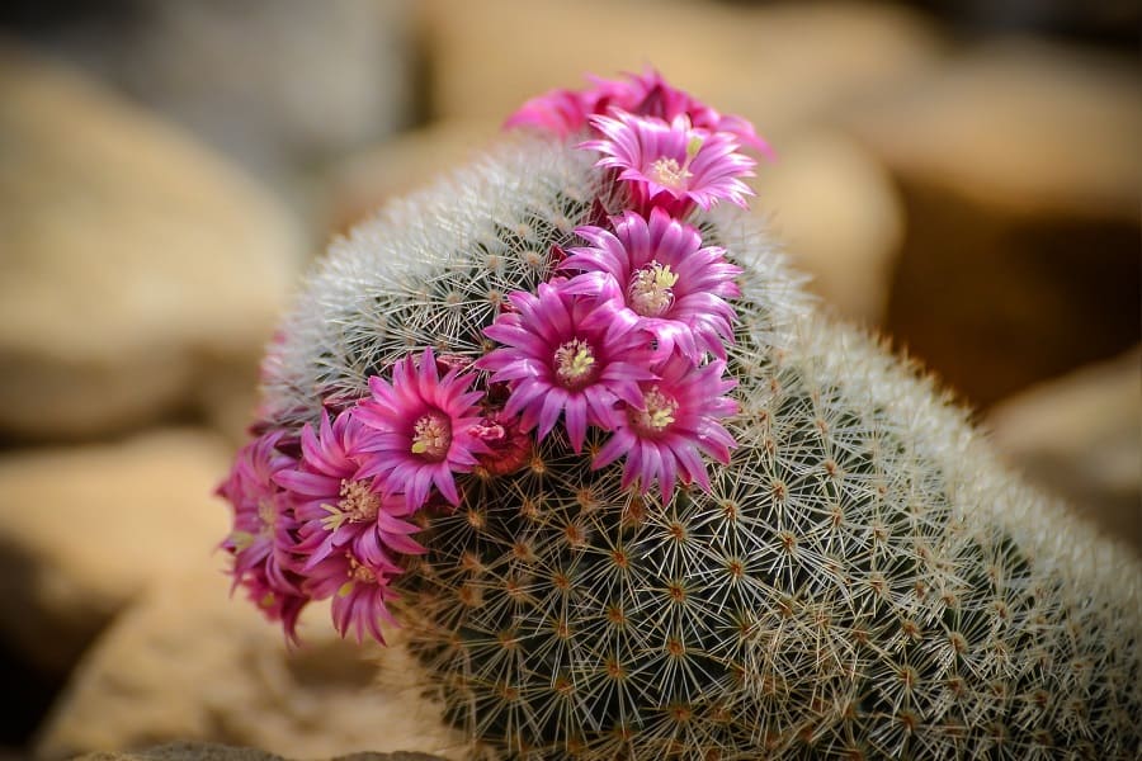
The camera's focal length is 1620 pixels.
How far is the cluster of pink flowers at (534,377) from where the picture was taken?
About 0.149 meters.
